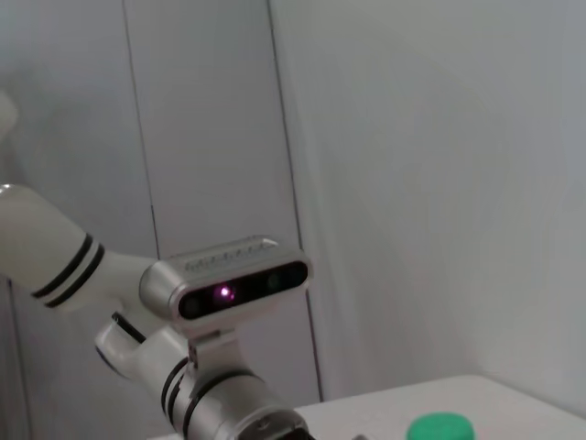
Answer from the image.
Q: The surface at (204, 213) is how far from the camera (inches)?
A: 46 in
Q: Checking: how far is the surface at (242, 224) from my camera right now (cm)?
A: 121 cm
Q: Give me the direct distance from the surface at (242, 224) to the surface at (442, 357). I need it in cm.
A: 53 cm
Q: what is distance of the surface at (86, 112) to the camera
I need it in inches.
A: 42 in
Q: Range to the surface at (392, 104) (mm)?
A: 884 mm
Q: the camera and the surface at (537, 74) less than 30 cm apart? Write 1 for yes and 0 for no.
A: 0
